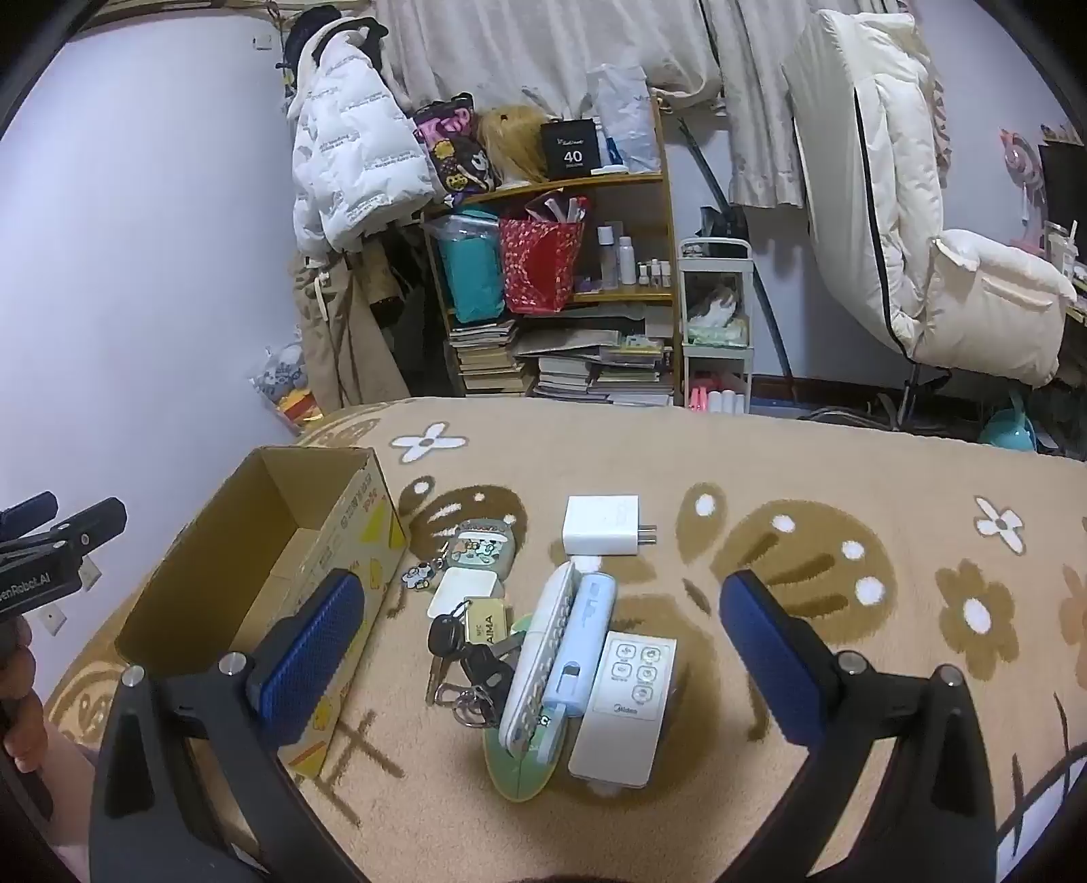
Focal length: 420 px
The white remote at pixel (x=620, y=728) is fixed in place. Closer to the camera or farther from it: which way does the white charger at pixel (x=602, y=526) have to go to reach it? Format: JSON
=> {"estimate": "closer"}
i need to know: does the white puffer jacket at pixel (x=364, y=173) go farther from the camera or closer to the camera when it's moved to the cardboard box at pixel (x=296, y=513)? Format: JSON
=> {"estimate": "closer"}
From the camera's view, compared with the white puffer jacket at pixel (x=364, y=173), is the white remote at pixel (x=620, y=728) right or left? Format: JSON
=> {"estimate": "right"}
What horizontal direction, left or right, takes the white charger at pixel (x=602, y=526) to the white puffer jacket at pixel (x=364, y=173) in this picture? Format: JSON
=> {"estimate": "left"}
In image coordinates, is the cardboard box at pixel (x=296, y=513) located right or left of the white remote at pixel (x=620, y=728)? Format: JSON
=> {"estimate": "left"}
